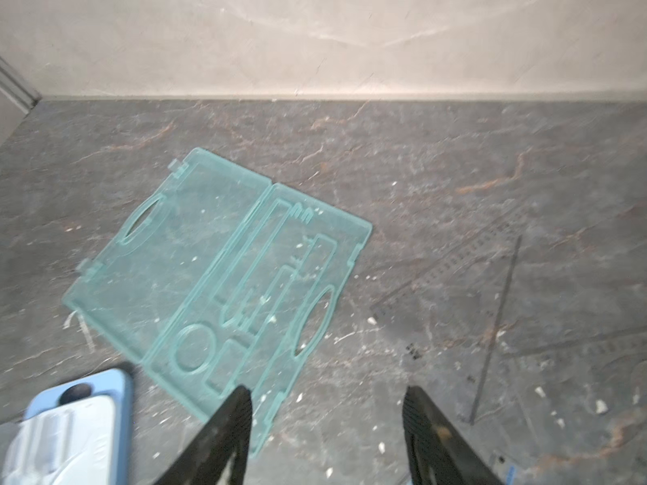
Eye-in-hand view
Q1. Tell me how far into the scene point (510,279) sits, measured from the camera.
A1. 11.5 in.

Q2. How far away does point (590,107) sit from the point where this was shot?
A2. 15.4 in.

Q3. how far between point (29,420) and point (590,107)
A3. 30.7 in.

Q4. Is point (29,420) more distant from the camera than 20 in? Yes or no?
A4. No.

